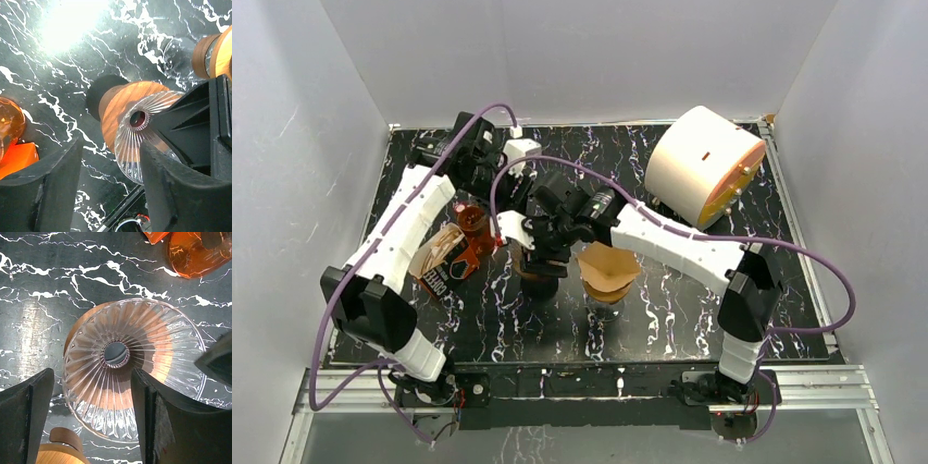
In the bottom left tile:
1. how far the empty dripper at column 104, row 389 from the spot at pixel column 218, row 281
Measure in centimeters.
About 28.3 centimetres
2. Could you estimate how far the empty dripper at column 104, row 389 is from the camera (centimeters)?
About 17.3 centimetres
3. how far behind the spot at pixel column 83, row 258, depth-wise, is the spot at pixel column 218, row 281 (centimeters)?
About 4.7 centimetres
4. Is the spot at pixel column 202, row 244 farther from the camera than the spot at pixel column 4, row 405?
Yes
